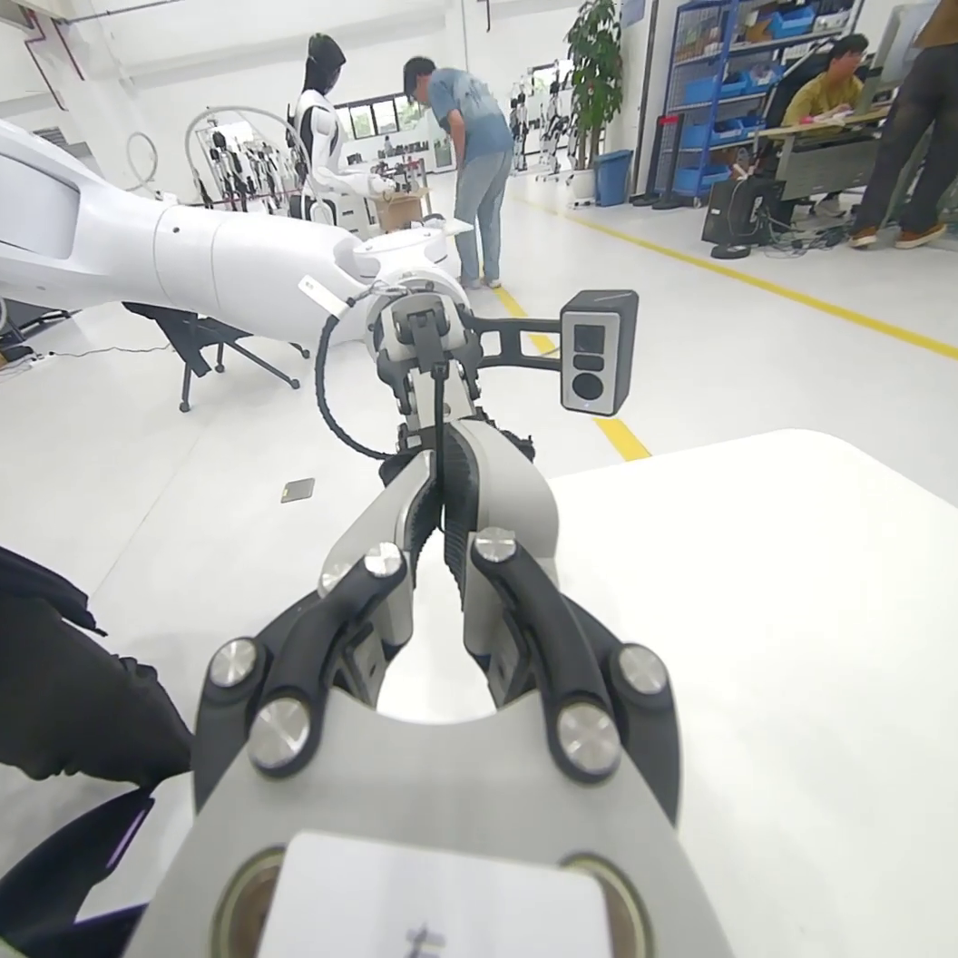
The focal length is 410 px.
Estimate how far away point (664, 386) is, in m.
1.80
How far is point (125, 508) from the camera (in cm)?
169.0
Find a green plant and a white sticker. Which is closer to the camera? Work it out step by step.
Green plant: pixel (594, 38), depth ≈ 391.9 cm
White sticker: pixel (348, 896), depth ≈ 4.3 cm
Compare the depths: 4.3 < 391.9
Closer to the camera: white sticker
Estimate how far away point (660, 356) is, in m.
2.00
